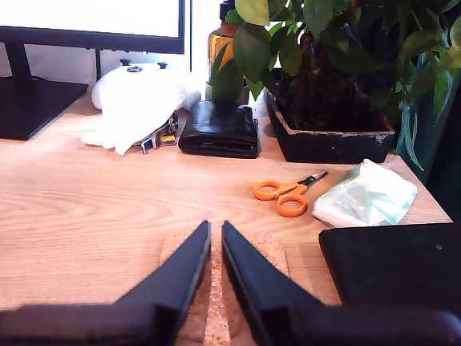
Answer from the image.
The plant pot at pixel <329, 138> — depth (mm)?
396 millimeters

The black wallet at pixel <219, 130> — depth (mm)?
424 millimeters

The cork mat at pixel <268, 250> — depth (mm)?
295 millimeters

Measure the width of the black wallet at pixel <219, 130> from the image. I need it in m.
0.090 meters

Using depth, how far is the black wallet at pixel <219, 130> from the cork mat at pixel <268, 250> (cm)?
17.1 centimeters

